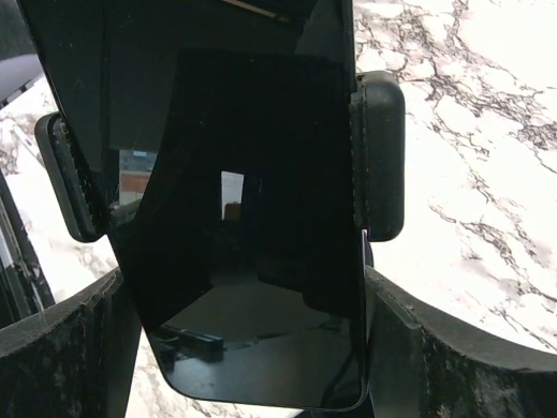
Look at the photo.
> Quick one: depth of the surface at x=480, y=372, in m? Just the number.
0.061
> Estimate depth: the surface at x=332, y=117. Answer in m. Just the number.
0.091
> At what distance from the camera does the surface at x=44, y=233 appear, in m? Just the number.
0.401
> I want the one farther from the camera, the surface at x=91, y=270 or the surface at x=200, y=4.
surface at x=91, y=270
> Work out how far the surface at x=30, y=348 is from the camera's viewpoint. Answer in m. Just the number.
0.075
